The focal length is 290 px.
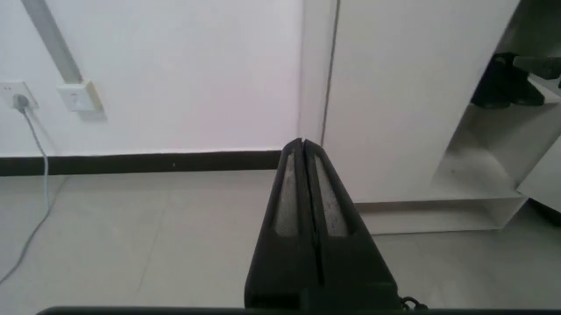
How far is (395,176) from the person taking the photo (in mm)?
525

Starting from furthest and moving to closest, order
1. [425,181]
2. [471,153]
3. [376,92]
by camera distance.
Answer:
[471,153], [425,181], [376,92]

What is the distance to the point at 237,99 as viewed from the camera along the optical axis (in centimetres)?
66.2

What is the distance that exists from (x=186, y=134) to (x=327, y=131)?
40.4 centimetres

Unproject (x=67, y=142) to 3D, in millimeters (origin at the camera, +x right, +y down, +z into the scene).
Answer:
(-523, -46, 704)

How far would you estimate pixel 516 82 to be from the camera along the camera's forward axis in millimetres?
490

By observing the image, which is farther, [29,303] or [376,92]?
[29,303]

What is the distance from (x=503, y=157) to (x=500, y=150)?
0.02m

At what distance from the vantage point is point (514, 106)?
570mm

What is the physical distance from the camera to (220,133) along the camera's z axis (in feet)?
2.35

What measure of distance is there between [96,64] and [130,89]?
78mm

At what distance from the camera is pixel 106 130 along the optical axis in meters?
0.69

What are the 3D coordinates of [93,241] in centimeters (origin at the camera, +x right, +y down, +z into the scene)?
(-40.9, 18.0, 62.6)

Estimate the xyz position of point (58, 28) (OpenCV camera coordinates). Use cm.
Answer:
(-42.8, -25.7, 55.0)

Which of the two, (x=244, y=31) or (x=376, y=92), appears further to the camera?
(x=244, y=31)

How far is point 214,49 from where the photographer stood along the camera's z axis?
59.1 cm

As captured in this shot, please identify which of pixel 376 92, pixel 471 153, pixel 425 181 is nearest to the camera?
pixel 376 92

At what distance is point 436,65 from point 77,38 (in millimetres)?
650

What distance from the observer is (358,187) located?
539mm

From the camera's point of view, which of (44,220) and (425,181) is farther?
(44,220)

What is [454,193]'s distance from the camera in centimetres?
57.4

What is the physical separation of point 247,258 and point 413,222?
392 millimetres

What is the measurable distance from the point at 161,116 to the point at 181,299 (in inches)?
15.95
